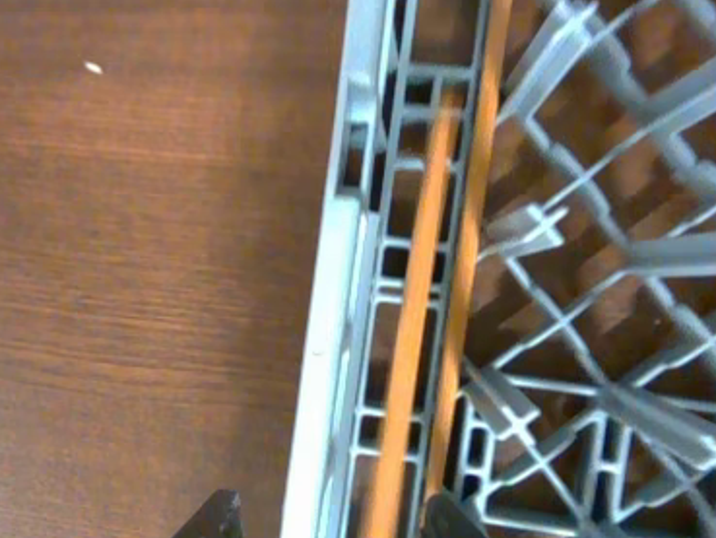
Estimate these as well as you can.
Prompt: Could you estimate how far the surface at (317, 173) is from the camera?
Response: 0.269 meters

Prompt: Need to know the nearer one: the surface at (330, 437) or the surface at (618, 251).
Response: the surface at (330, 437)

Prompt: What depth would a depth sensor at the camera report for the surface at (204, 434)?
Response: 0.269 meters

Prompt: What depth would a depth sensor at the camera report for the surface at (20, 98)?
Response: 0.277 meters

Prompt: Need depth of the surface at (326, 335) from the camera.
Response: 0.162 meters

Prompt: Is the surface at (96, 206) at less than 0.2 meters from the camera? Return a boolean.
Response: false

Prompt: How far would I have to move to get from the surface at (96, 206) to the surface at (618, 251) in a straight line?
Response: 0.220 meters

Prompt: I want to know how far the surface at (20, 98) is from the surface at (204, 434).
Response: 0.172 meters

